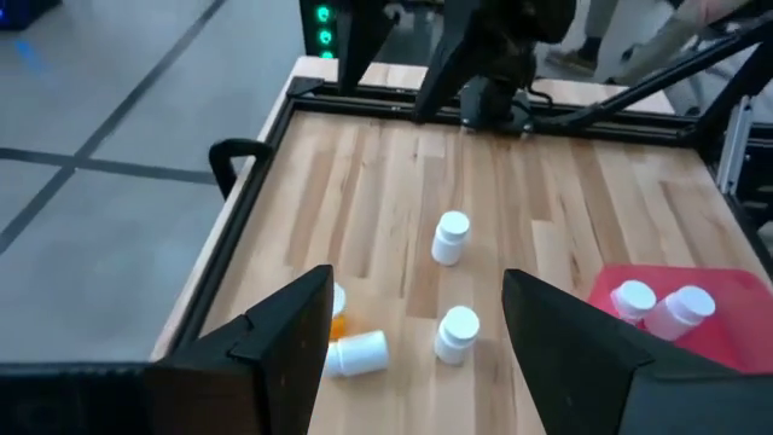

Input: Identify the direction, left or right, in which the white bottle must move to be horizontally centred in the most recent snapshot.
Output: left
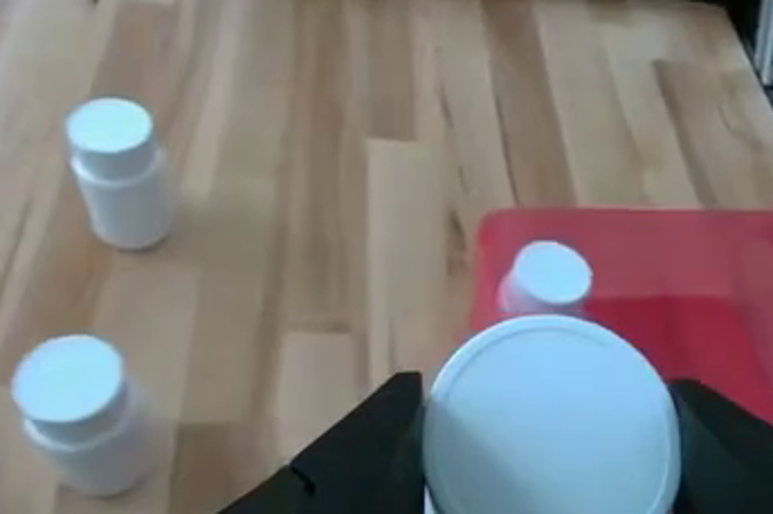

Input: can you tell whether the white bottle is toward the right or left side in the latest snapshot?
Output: left
